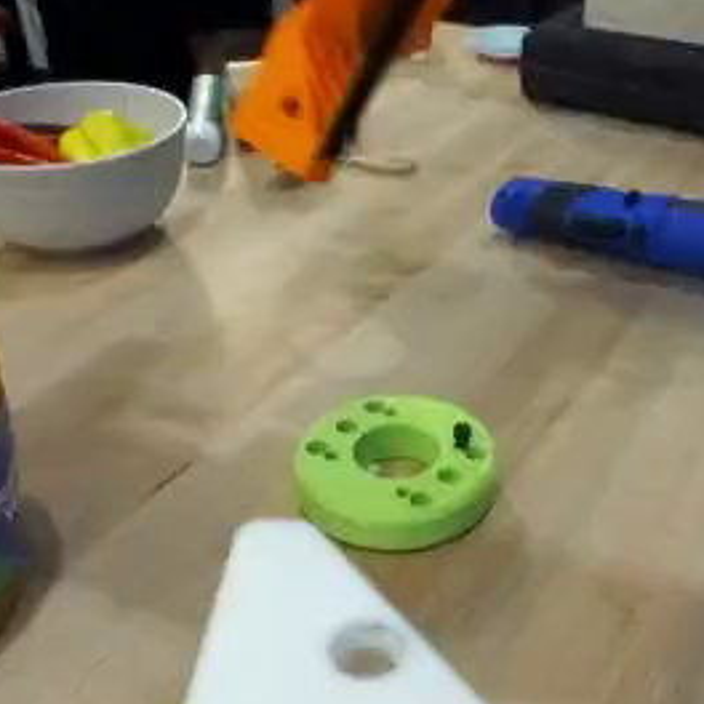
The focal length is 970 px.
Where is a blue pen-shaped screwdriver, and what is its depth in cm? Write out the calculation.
Location: (654, 230)
Endpoints: (666, 270), (679, 199)
Span in the image = sqrt((679 - 666)^2 + (270 - 199)^2) = 72 px
Actual span ≈ 4.2 cm
Depth = focal length * actual span / span in the image = 970 * 4.2 / 72 = 56.6 cm
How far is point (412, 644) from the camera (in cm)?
13.6
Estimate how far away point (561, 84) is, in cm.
82.5
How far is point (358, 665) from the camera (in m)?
0.138
